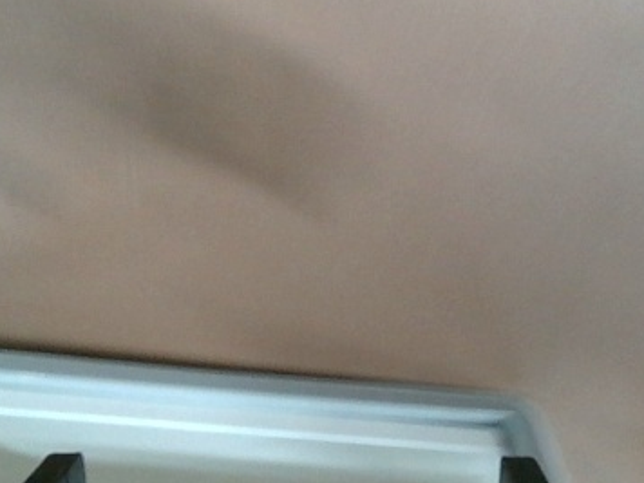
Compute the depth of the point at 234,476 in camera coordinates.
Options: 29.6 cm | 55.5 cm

29.6 cm

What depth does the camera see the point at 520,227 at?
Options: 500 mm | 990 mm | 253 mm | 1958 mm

253 mm

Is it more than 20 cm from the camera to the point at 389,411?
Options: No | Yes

Yes

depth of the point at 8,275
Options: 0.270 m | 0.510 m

0.270 m

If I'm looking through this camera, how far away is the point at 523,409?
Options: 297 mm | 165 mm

297 mm

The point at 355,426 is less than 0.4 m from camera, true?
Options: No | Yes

Yes

